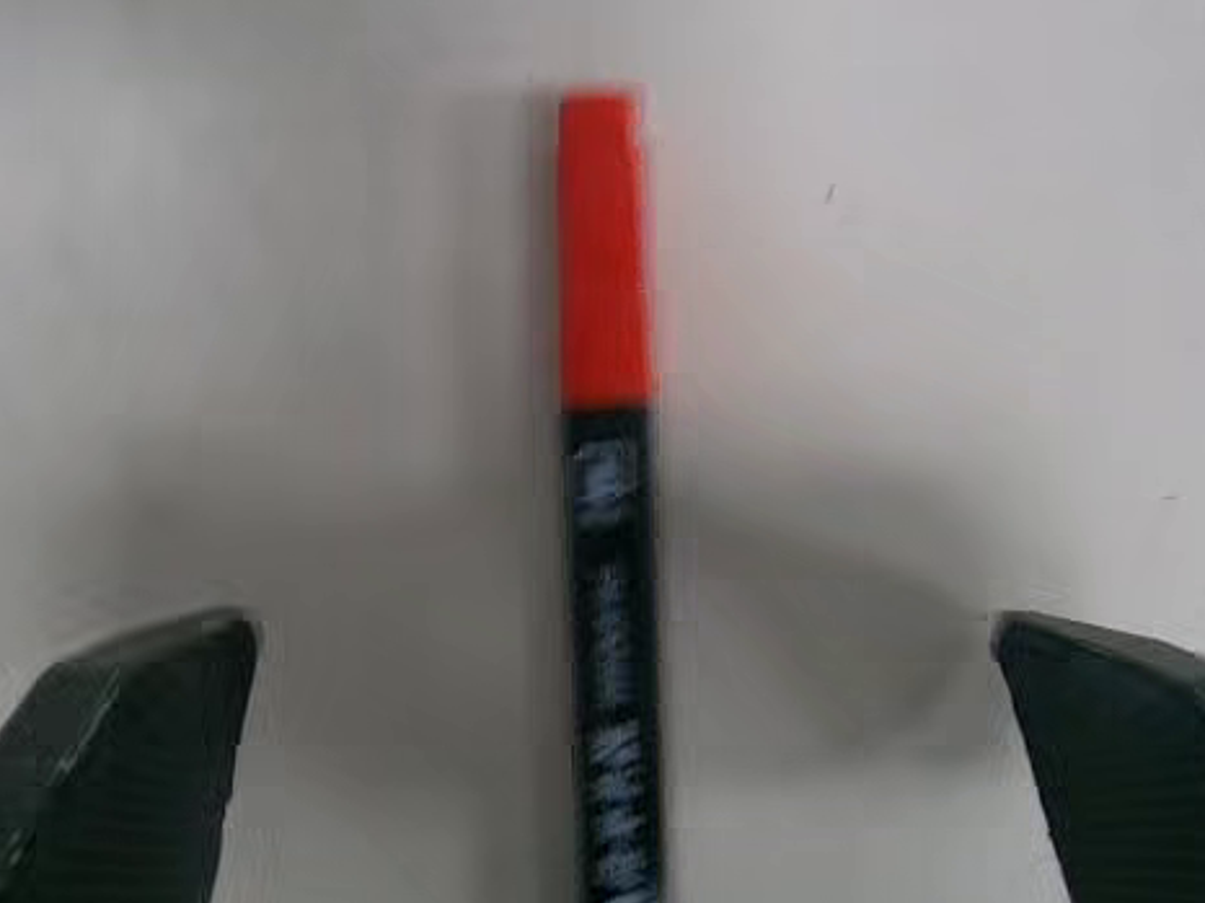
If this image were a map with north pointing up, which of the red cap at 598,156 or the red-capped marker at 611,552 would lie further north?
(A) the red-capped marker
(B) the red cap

B

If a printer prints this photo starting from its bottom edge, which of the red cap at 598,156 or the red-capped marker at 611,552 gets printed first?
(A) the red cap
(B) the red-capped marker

B

